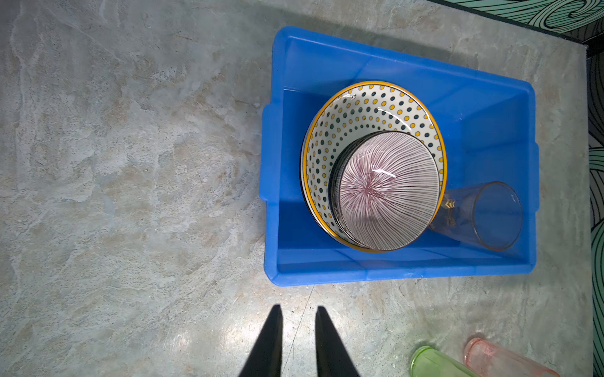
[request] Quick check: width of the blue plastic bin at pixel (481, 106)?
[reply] around 23.7 cm
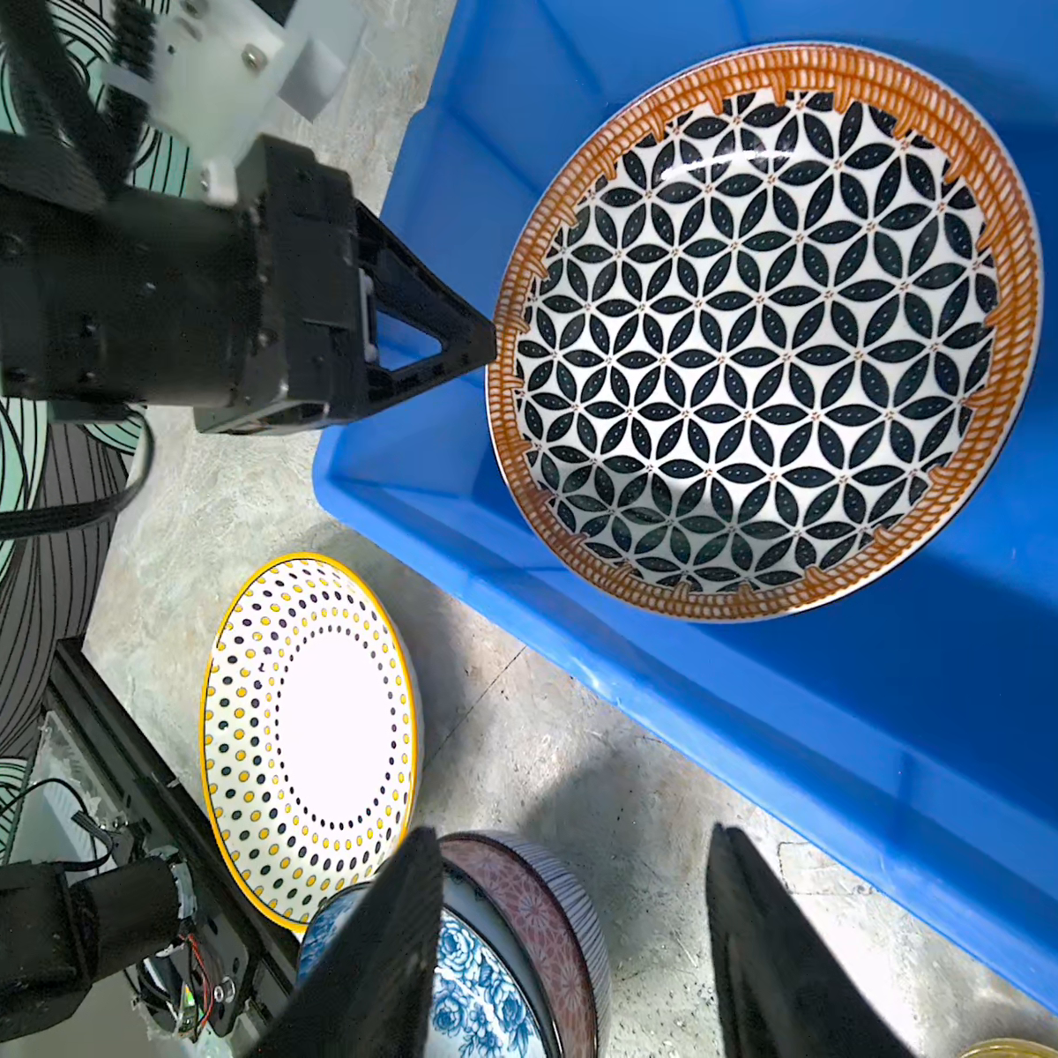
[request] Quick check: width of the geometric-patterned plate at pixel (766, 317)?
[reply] around 19.9 cm
